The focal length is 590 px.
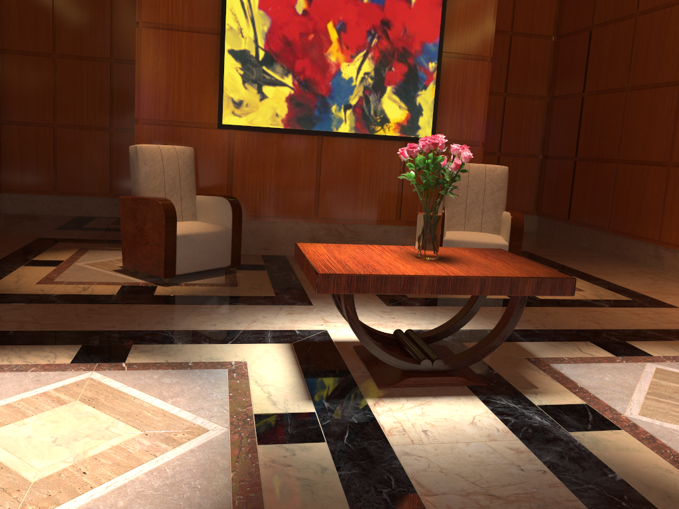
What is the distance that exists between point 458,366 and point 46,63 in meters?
6.22

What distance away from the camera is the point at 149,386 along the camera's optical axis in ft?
8.10

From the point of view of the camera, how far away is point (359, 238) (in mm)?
5617

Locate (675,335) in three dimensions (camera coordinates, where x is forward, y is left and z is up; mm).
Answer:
(3694, -2111, -658)

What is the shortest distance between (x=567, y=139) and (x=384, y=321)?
16.9 feet

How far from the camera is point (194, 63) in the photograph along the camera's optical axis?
5.05 meters

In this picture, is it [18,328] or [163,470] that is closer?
[163,470]

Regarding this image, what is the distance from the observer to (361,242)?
5.63 m

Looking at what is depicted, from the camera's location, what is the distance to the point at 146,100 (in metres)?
5.02

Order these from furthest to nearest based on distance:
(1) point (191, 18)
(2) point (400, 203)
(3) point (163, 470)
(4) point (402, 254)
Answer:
1. (2) point (400, 203)
2. (1) point (191, 18)
3. (4) point (402, 254)
4. (3) point (163, 470)

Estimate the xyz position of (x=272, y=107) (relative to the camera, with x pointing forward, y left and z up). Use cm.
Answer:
(517, 59, 109)

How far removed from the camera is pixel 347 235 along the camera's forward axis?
559 cm

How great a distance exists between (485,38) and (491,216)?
68.2 inches

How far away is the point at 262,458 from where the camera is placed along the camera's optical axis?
1.96m

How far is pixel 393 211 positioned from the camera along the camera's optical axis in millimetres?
5606

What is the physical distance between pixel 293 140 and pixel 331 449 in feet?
12.0

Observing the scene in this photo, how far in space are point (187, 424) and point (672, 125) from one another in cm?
566

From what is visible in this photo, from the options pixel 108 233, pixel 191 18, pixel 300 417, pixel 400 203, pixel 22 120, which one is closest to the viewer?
pixel 300 417

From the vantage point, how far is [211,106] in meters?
5.13

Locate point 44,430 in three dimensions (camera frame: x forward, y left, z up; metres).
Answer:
(2.05, 1.03, -0.70)

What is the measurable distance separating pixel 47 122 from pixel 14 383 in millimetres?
5294

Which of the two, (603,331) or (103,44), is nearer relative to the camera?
(603,331)

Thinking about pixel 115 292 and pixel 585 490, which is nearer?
pixel 585 490
